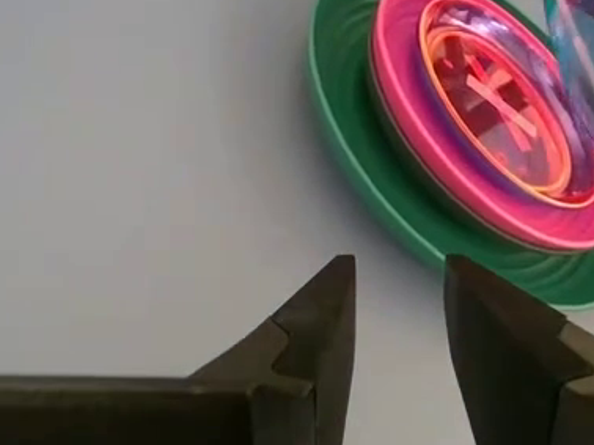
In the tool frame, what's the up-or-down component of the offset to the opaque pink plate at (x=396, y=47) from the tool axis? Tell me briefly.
That's 32 mm up, gripper frame.
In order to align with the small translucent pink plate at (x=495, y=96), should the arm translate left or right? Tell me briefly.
Going by the photo, right.
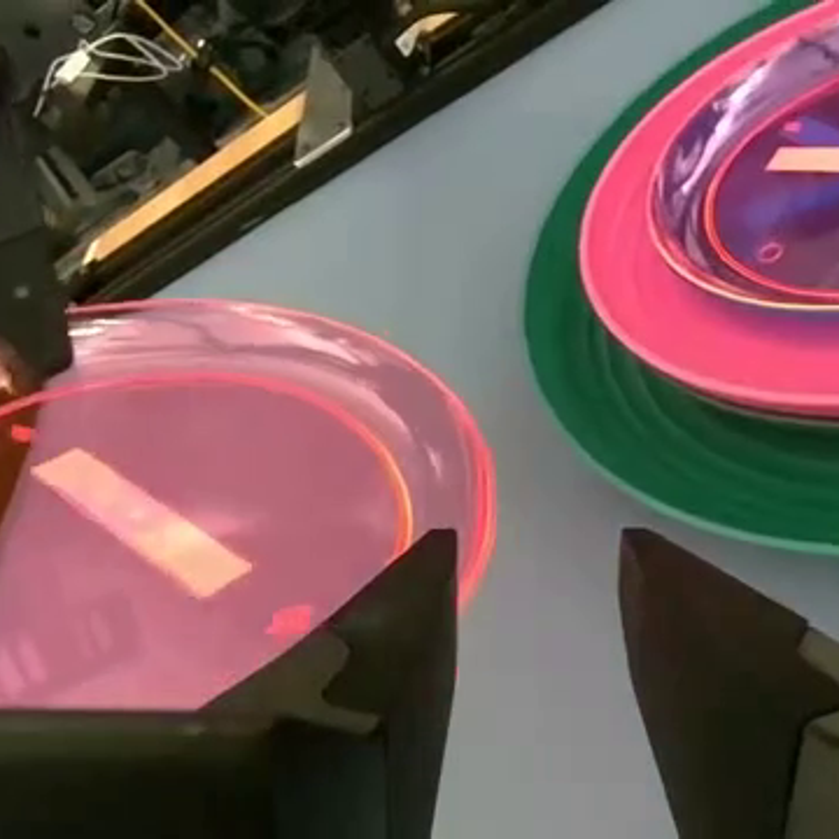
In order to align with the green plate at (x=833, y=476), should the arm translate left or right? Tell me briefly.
Going by the photo, right.
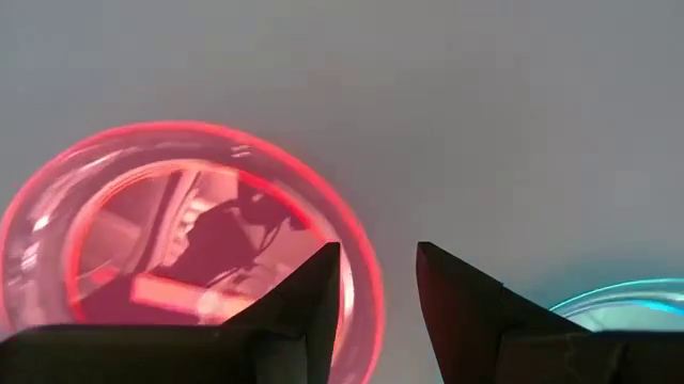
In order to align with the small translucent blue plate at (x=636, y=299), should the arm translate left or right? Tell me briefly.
Going by the photo, right.
